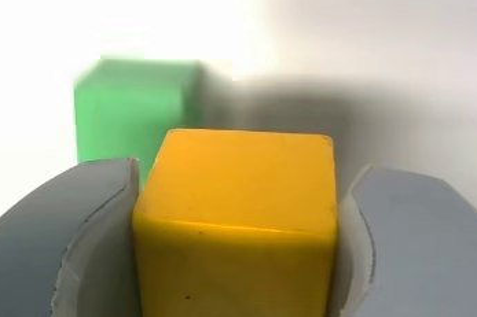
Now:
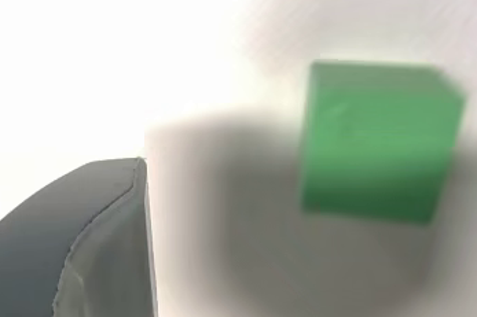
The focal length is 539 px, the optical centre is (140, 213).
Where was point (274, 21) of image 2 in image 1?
[72, 22]
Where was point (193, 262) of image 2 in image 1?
hidden
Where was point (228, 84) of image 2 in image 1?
[44, 75]
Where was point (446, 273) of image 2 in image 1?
hidden
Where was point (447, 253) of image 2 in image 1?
hidden
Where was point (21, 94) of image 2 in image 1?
out of view
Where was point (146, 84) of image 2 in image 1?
out of view
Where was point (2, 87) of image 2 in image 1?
out of view
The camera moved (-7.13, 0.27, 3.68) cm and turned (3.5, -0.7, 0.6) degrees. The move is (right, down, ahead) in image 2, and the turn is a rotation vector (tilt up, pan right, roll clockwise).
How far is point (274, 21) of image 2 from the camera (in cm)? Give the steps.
In image 1: (72, 22)
Lens distortion: small
Corrected for the turn = (72, 22) rotated by (-3.5, 0.7, -0.6) degrees = (78, 59)
Shift in x = 78 − 274 = -196 px
Pixels from centre = 78 − 140 = -62 px
Depth = (focal length × move right − pixels from centre × move ahead) / shift = (539 × (-7.13) − (-62) × 3.68) / (-196) = (-3843.07 − (-228.16)) / (-196) = -3614.91 / (-196) = 18.4 cm
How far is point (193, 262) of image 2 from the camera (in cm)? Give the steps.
In image 1: hidden, so can't triangulate
Depth ≈ 23.5 cm
